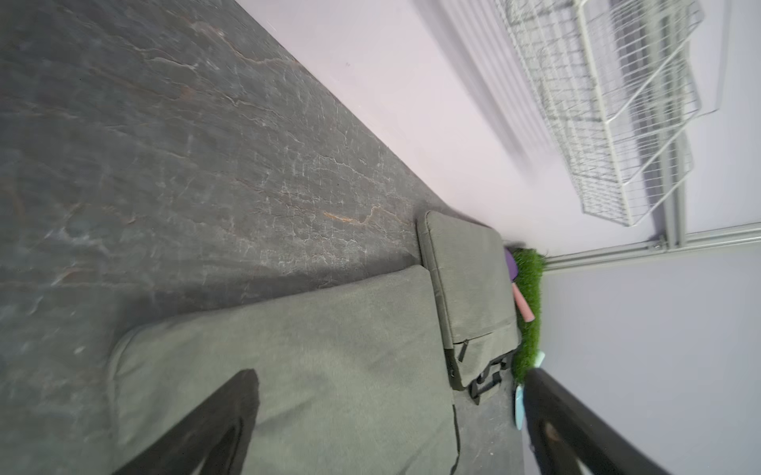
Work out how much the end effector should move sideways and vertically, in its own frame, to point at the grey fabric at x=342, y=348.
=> left: 4.7 centimeters; down: 15.2 centimeters
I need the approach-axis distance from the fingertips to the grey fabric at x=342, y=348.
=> 14.7 centimeters
